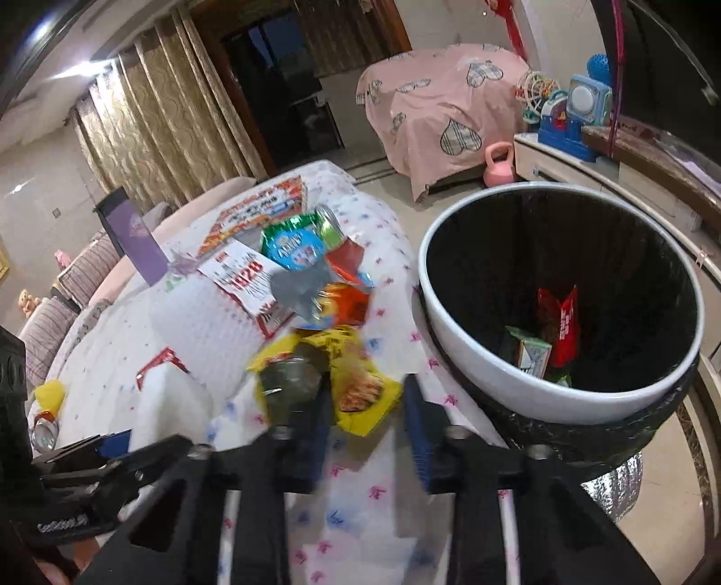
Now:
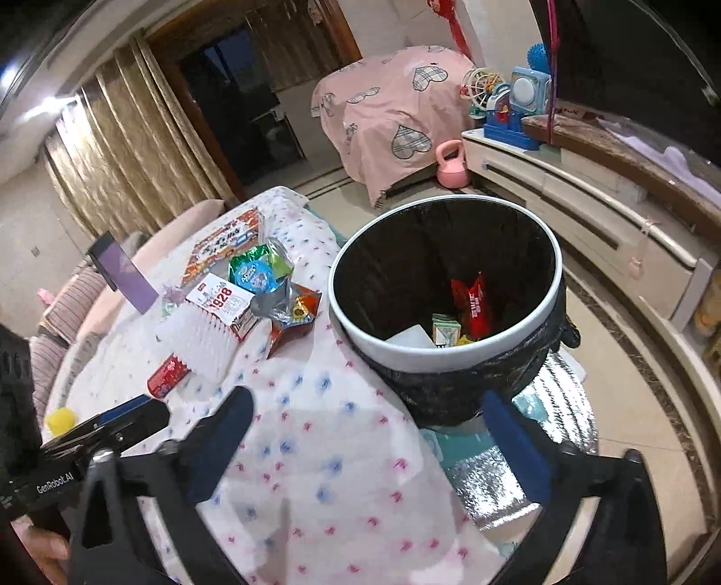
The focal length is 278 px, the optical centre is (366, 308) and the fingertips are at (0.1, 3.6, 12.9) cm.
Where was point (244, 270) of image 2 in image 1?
[284, 241]
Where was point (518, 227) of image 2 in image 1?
[632, 236]
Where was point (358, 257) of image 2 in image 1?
[446, 242]
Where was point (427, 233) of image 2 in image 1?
[524, 226]
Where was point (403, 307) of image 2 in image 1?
[478, 312]
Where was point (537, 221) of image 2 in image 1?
[661, 233]
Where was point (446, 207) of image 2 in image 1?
[549, 199]
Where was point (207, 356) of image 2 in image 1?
[215, 355]
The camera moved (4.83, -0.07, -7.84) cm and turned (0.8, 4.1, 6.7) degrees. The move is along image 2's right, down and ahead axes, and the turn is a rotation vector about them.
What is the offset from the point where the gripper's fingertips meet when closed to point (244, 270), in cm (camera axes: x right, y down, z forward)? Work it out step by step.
Same point in image 1: (284, 241)
Lens distortion: small
Without the rotation = (284, 241) rotated by (-0.8, -4.1, -6.7) degrees = (255, 255)
Shift in y = 255 - 270 = -15 px
Pixels from centre = 255 - 308 = -53 px
Depth = (focal length * move down - pixels from centre * move ahead) / shift = (278 * (-0.07) - (-53) * (-7.84)) / (-15) = (-19.46 - 415.52) / (-15) = -434.98 / (-15) = 29.0 cm
Right of the camera: about -13.7 cm
Down from the camera: about -4.3 cm
From the fingertips = (right, down, depth) - fingertips = (-13.7, -4.3, 29.0) - (0.1, 3.6, 12.9) = (-13.8, -7.9, 16.1) cm
Between the fingers? no
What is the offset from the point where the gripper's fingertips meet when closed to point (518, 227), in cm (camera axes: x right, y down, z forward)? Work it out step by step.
Same point in image 1: (632, 236)
Lens distortion: too large to triangulate
Depth: about 23.1 cm
Right of the camera: about 14.7 cm
Down from the camera: about -7.9 cm
From the fingertips = (right, down, depth) - fingertips = (14.7, -7.9, 23.1) - (0.1, 3.6, 12.9) = (14.6, -11.5, 10.2) cm
Between the fingers? no
